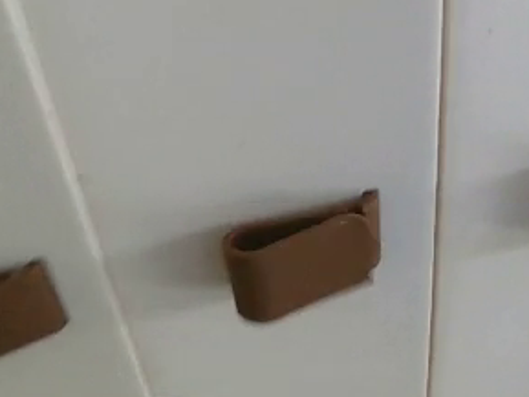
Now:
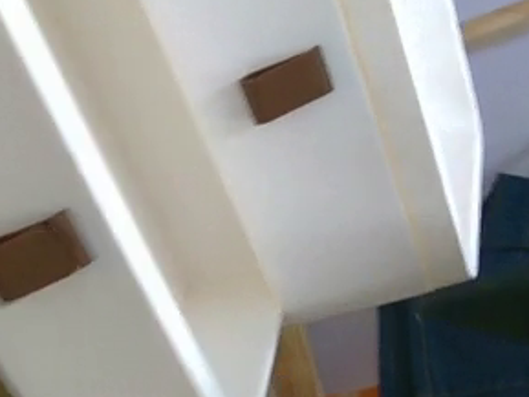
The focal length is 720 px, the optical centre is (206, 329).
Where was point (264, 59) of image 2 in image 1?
out of view
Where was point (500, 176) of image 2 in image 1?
hidden
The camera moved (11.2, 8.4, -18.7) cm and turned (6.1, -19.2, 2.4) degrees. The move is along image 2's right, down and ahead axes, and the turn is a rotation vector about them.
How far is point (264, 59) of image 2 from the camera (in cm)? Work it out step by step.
Match in image 1: out of view, so can't triangulate
Depth ≈ 30.8 cm
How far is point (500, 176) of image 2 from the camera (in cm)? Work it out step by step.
Match in image 1: hidden, so can't triangulate
Depth ≈ 75.3 cm
